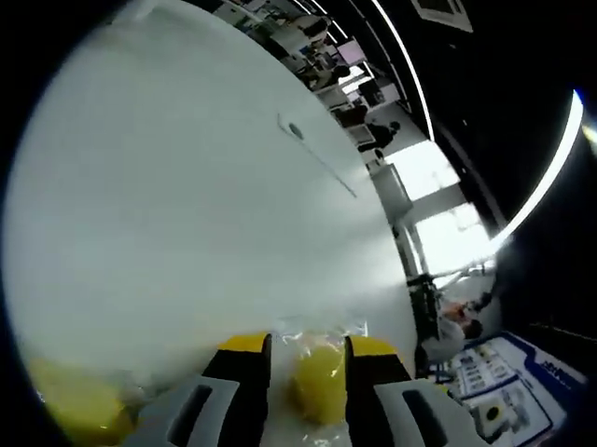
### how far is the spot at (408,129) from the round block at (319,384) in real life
~6.165 metres

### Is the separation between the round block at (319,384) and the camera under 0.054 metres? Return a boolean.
False

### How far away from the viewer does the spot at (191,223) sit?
~0.111 metres

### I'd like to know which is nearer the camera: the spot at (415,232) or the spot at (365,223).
The spot at (365,223)

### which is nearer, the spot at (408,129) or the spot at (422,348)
The spot at (422,348)

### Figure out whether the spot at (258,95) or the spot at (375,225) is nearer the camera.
The spot at (258,95)

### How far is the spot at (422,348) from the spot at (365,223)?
~0.579 metres

